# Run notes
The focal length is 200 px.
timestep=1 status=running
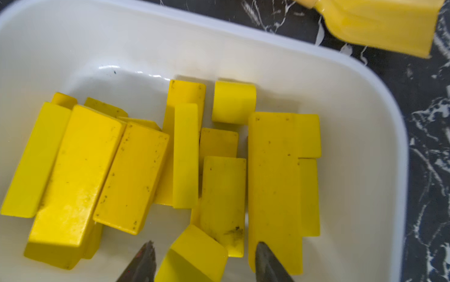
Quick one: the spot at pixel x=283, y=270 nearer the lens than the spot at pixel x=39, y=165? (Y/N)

Y

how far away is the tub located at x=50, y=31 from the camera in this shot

Approx. 0.115 metres

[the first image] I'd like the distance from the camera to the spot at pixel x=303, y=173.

Approx. 0.151 metres

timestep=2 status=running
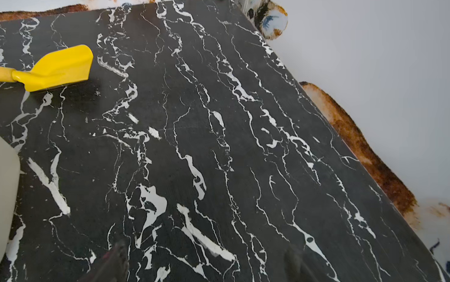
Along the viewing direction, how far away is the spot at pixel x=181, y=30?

Approx. 0.356 metres

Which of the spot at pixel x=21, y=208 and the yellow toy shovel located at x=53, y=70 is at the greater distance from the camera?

The yellow toy shovel located at x=53, y=70

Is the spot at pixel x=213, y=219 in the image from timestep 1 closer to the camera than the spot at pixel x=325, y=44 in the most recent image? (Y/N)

Y

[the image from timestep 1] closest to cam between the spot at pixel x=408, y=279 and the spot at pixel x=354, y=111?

The spot at pixel x=354, y=111

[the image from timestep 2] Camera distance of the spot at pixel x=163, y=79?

Approx. 0.294 metres

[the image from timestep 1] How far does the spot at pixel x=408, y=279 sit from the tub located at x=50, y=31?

Approx. 0.313 metres

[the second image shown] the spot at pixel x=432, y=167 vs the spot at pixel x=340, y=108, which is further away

The spot at pixel x=340, y=108

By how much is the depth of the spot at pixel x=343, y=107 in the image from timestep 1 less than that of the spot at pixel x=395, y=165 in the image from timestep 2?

0.153 metres

